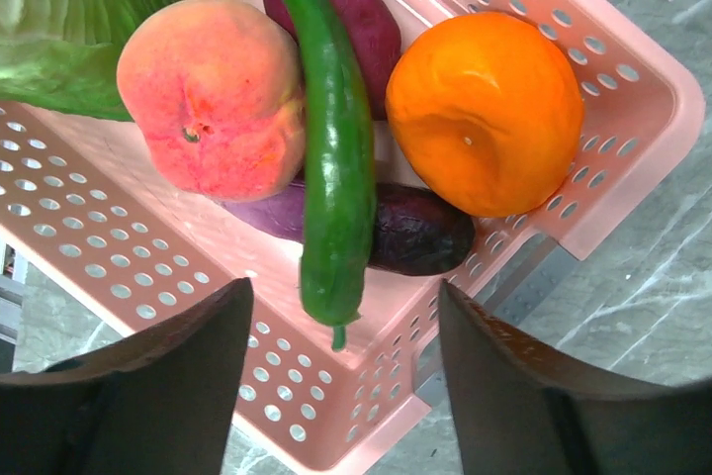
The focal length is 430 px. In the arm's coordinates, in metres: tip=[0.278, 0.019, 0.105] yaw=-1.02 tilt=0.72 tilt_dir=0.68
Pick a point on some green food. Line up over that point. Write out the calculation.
Green food: at (339, 202)
Where the gripper would land: (357, 270)
Gap right in the image ≈ -0.006 m
Gap up in the image ≈ 0.029 m
Image right, in the arm's axes = (cos(yaw), sin(yaw)) = (cos(-1.02), sin(-1.02)) = (0.523, -0.852)
Image up, in the arm's axes = (-sin(yaw), cos(yaw)) = (0.852, 0.523)
Move = gap right × image right + gap up × image up = -0.006 × (0.523, -0.852) + 0.029 × (0.852, 0.523) = (0.022, 0.020) m
New position = tip + move = (0.278, 0.019) + (0.022, 0.020) = (0.300, 0.039) m
Length of the move = √(0.022² + 0.020²) = 0.030 m
Lined up before moving (within 0.02 m)? 0.030 ≥ 0.02, so no
